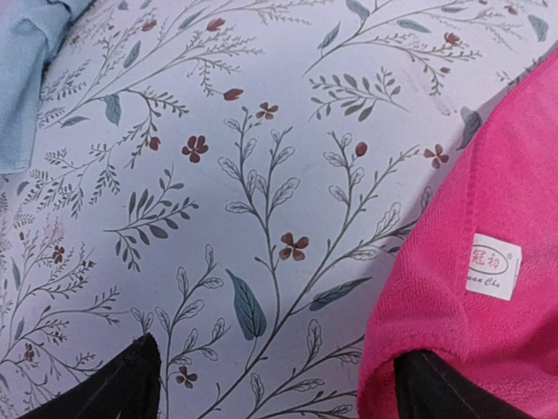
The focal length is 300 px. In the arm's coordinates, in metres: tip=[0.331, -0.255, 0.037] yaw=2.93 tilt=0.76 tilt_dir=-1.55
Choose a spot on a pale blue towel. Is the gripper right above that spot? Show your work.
Pale blue towel: at (45, 22)
Going straight down, the gripper lands at: (293, 341)
Gap right in the image: about -0.244 m
Gap up in the image: about 0.265 m
Image right, in the arm's axes = (cos(yaw), sin(yaw)) = (cos(2.93), sin(2.93)) = (-0.978, 0.210)
Image up, in the arm's axes = (-sin(yaw), cos(yaw)) = (-0.210, -0.978)
Move = gap right * image right + gap up * image up = -0.244 * (-0.978, 0.210) + 0.265 * (-0.210, -0.978) = (0.183, -0.310) m
Goal = tip + move = (0.331, -0.255) + (0.183, -0.310) = (0.514, -0.565) m
Length of the move = sqrt(0.183^2 + (-0.310)^2) = 0.360 m
Lined up (within 0.02 m)? 0.360 >= 0.02, so no
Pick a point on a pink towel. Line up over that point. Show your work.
Pink towel: at (499, 194)
Going straight down, the gripper lands at: (293, 341)
Gap right in the image: about 0.102 m
Gap up in the image: about 0.061 m
Image right, in the arm's axes = (cos(yaw), sin(yaw)) = (cos(2.93), sin(2.93)) = (-0.978, 0.210)
Image up, in the arm's axes = (-sin(yaw), cos(yaw)) = (-0.210, -0.978)
Move = gap right * image right + gap up * image up = 0.102 * (-0.978, 0.210) + 0.061 * (-0.210, -0.978) = (-0.113, -0.038) m
Goal = tip + move = (0.331, -0.255) + (-0.113, -0.038) = (0.218, -0.293) m
Length of the move = sqrt((-0.113)^2 + (-0.038)^2) = 0.119 m
Already lined up (within 0.02 m)? 0.119 >= 0.02, so no
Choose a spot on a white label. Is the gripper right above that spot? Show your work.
White label: at (494, 262)
Going straight down, the gripper lands at: (293, 341)
Gap right in the image: about 0.094 m
Gap up in the image: about 0.029 m
Image right, in the arm's axes = (cos(yaw), sin(yaw)) = (cos(2.93), sin(2.93)) = (-0.978, 0.210)
Image up, in the arm's axes = (-sin(yaw), cos(yaw)) = (-0.210, -0.978)
Move = gap right * image right + gap up * image up = 0.094 * (-0.978, 0.210) + 0.029 * (-0.210, -0.978) = (-0.098, -0.009) m
Goal = tip + move = (0.331, -0.255) + (-0.098, -0.009) = (0.233, -0.264) m
Length of the move = sqrt((-0.098)^2 + (-0.009)^2) = 0.098 m
Lined up (within 0.02 m)? 0.098 >= 0.02, so no
